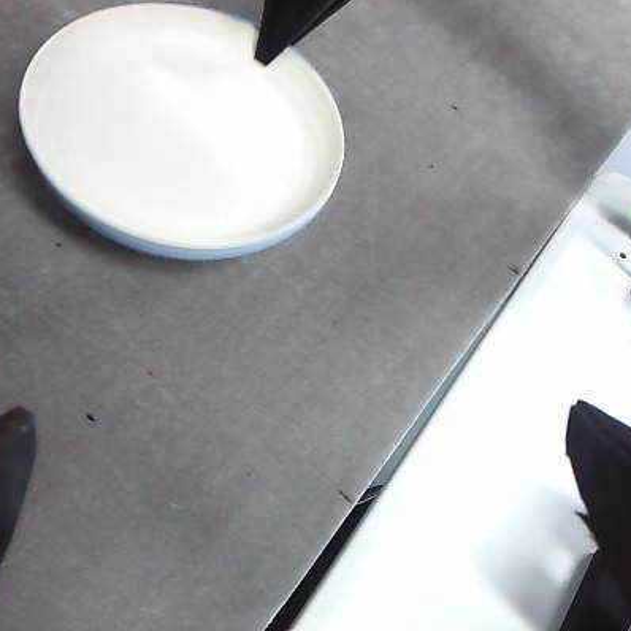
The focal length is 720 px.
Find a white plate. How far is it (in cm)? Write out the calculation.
Pixel: (173, 132)
Endpoints: (21, 131), (343, 131)
Size in pixels = 343 − 21 = 322 px
Real size ≈ 22.1 cm
Distance from the camera = focal length × real size ÷ size in pixels = 720 × 22.1 ÷ 322 = 49.4 cm
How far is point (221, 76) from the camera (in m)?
0.553
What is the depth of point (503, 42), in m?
0.675
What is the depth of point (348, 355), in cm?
47.8
